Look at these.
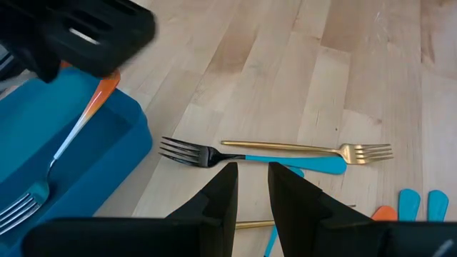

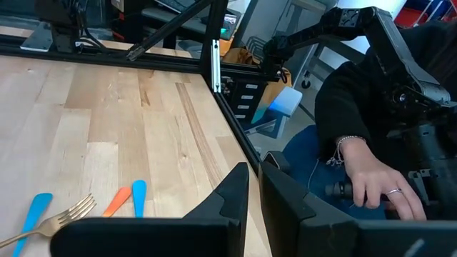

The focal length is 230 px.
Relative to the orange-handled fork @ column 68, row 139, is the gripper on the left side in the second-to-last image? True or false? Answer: false
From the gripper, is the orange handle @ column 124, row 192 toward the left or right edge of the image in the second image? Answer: left
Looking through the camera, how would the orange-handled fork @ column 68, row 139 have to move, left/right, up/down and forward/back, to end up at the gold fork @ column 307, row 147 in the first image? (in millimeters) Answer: 257 mm right, 10 mm down, 26 mm forward
